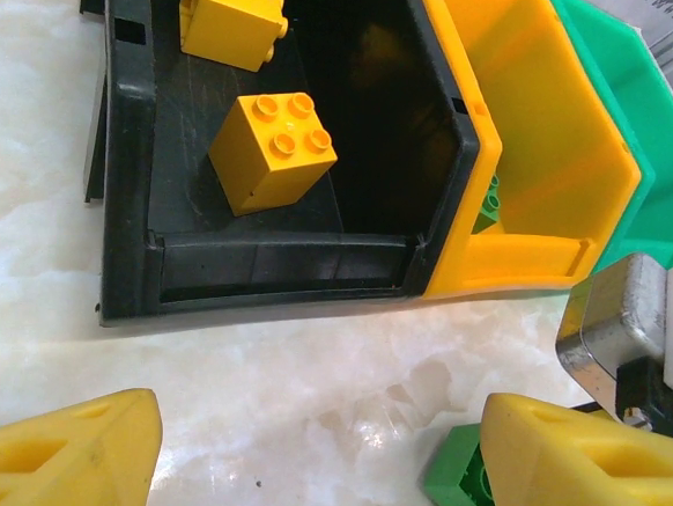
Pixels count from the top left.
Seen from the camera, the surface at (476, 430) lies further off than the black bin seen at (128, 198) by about 8.0 centimetres.
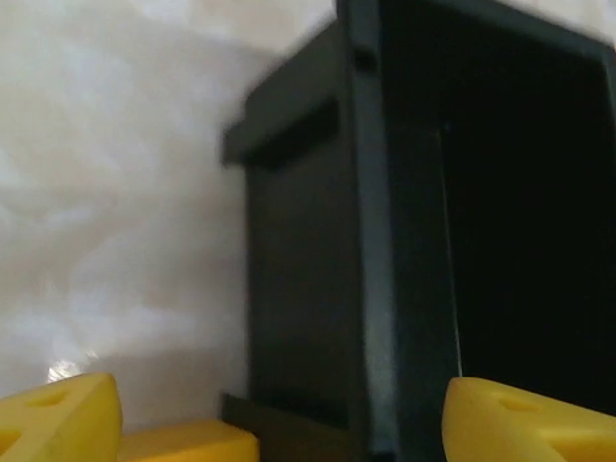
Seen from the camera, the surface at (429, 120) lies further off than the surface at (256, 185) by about 4.5 centimetres.
